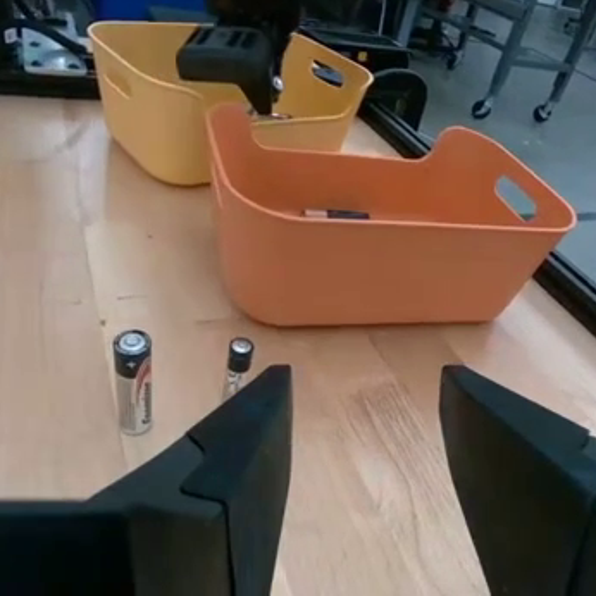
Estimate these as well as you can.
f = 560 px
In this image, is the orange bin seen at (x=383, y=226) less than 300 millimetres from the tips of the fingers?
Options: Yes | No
Yes

